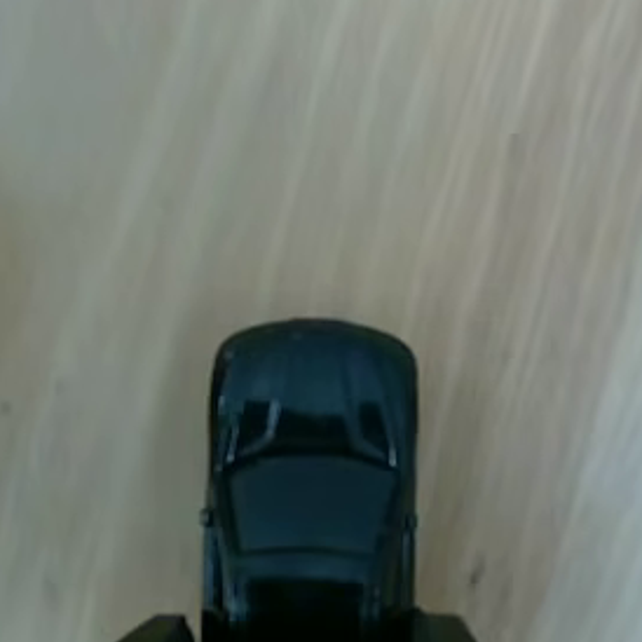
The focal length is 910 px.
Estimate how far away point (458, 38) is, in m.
0.138
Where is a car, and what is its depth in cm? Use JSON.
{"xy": [310, 514], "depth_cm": 11.2}
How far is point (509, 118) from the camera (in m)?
0.139
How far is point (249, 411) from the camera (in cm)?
11.3
